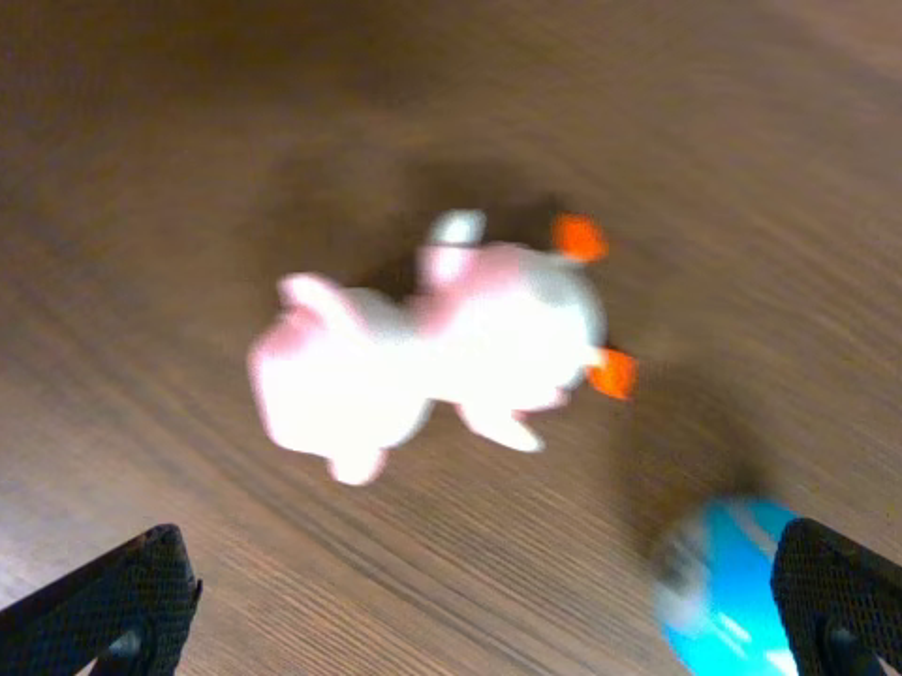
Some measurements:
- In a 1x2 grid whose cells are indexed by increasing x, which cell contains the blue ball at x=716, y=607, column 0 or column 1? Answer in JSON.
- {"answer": "column 1"}
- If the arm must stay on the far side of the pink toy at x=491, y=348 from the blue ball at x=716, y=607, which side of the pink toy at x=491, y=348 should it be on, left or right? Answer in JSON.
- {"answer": "left"}
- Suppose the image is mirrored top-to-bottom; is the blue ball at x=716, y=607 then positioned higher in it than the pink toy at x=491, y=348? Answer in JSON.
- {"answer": "yes"}
